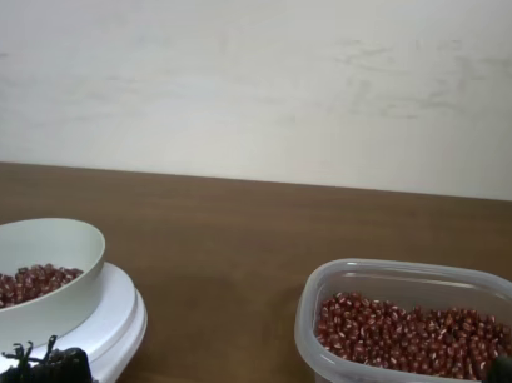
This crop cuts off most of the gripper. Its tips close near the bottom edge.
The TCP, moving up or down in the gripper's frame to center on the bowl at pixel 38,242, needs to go 8.2 cm down.
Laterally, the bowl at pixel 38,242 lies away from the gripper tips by 21.3 cm left.
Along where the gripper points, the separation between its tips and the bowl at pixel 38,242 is 22.6 cm.
